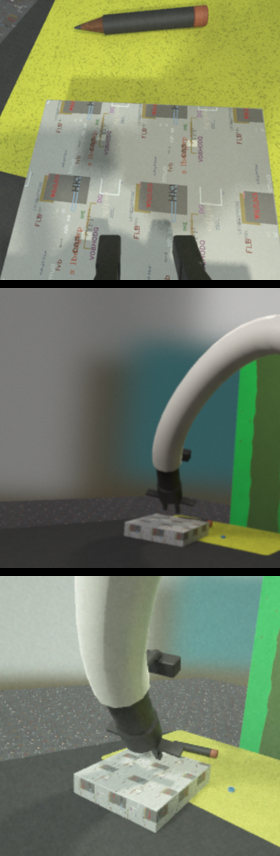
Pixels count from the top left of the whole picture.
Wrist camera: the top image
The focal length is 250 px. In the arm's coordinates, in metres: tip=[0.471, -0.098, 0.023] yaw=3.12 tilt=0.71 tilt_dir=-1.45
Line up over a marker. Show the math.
Marker: at (149, 20)
Going straight down, the gripper lands at: (148, 240)
Error right in the image ≈ 0.006 m
Error up in the image ≈ 0.176 m
Image right, in the arm's axes = (cos(yaw), sin(yaw)) = (cos(3.12), sin(3.12)) = (-1.000, 0.022)
Image up, in the arm's axes = (-sin(yaw), cos(yaw)) = (-0.022, -1.000)
Move = error right * image right + error up * image up = 0.006 * (-1.000, 0.022) + 0.176 * (-0.022, -1.000) = (-0.010, -0.176) m
New position = tip + move = (0.471, -0.098) + (-0.010, -0.176) = (0.461, -0.274) m
Length of the move = sqrt((-0.010)^2 + (-0.176)^2) = 0.176 m
Lined up already (within 0.02 m)? 0.176 >= 0.02, so no
